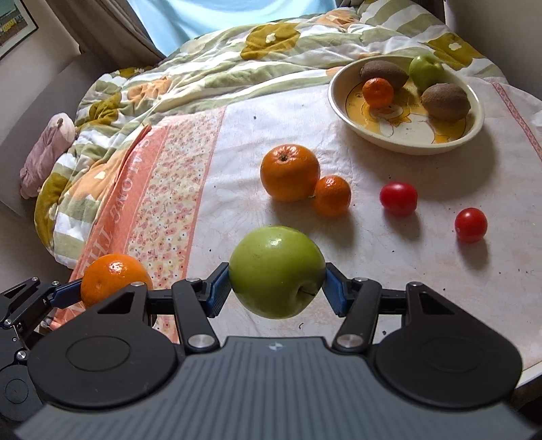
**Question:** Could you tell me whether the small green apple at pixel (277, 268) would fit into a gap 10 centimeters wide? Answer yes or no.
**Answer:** yes

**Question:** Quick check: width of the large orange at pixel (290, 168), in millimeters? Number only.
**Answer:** 57

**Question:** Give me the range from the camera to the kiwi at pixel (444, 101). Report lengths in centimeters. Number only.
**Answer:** 22.0

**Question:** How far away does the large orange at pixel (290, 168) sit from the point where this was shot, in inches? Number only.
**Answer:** 9.0

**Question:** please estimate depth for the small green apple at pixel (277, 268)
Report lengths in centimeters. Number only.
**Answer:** 11.0

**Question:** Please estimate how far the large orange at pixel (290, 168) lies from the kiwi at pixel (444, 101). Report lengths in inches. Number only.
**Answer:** 7.8

